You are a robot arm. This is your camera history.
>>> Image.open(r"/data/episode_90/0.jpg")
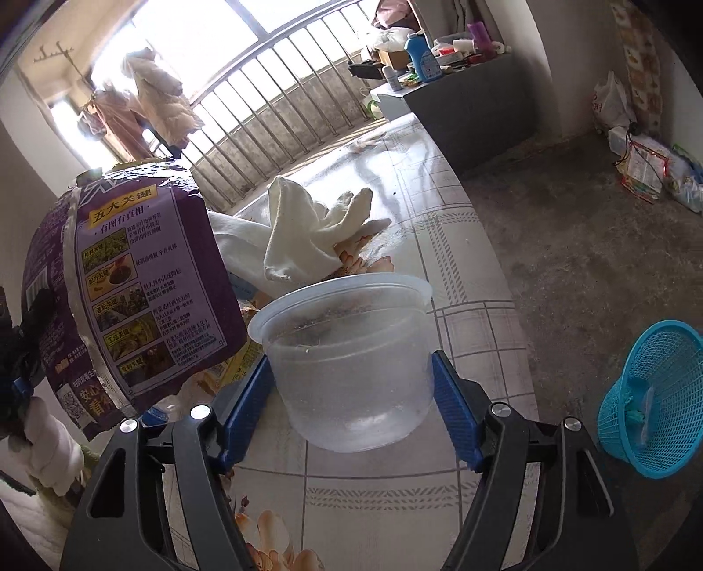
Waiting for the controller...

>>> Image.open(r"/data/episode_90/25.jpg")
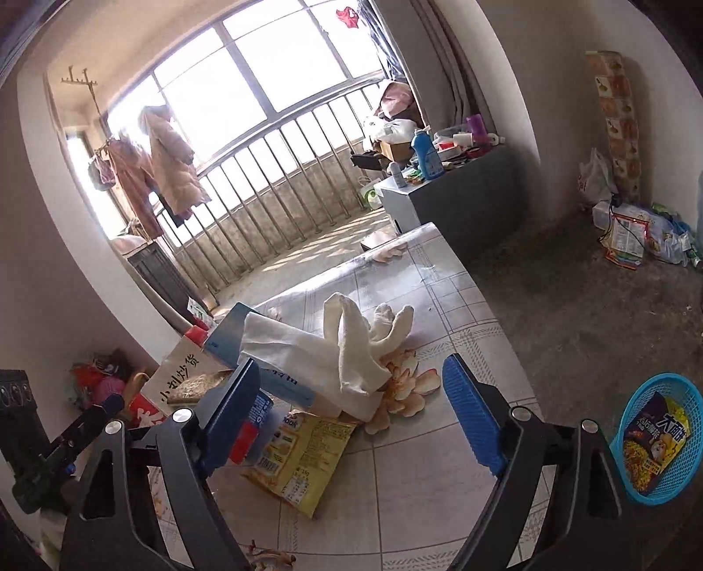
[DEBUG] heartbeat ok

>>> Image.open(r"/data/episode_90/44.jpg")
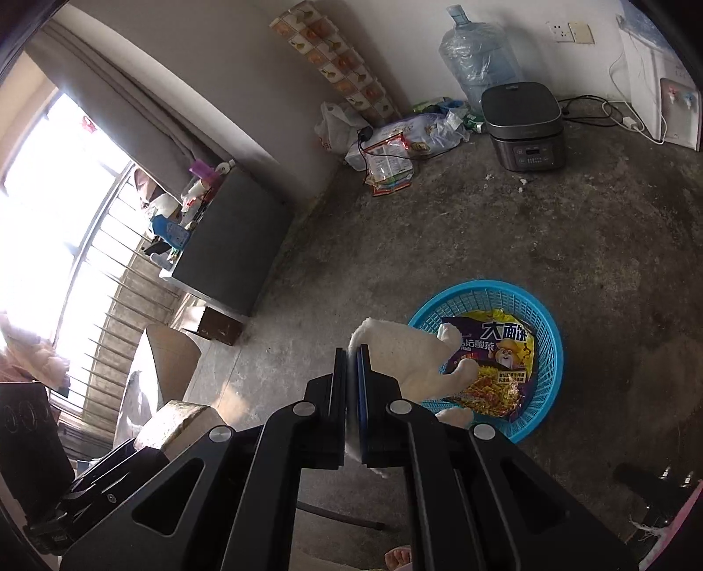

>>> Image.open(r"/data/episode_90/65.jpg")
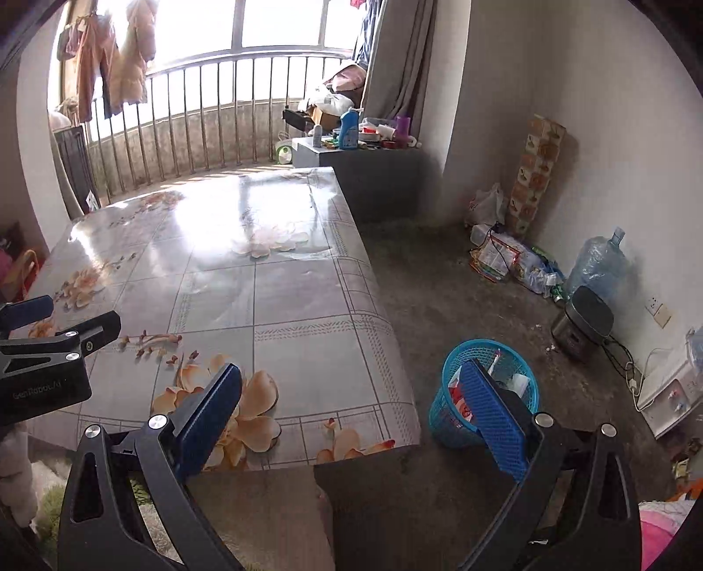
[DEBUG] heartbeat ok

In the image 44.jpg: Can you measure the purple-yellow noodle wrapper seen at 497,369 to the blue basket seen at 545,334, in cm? Approx. 14.9 cm.
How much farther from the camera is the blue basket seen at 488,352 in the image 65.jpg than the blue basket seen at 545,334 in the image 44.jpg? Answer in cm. 30.7 cm.
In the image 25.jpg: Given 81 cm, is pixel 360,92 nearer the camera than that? No.
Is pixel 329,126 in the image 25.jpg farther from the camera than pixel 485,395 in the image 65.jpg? Yes.
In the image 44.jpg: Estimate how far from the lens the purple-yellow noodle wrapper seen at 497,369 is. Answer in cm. Approx. 42.3 cm.
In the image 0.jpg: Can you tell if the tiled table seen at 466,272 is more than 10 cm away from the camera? Yes.
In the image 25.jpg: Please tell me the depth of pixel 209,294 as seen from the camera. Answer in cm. Approx. 219.6 cm.
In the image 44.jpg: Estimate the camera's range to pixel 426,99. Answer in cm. Approx. 104.2 cm.
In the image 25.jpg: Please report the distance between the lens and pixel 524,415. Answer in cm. Approx. 6.5 cm.
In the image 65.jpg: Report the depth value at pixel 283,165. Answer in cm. Approx. 213.4 cm.
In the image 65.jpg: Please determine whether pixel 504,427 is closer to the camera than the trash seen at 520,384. Yes.
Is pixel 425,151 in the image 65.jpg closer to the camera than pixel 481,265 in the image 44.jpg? No.
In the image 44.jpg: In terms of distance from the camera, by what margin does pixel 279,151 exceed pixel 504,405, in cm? Approx. 69.0 cm.
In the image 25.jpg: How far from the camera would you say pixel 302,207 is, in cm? Approx. 231.1 cm.
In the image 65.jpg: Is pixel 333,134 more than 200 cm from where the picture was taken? No.
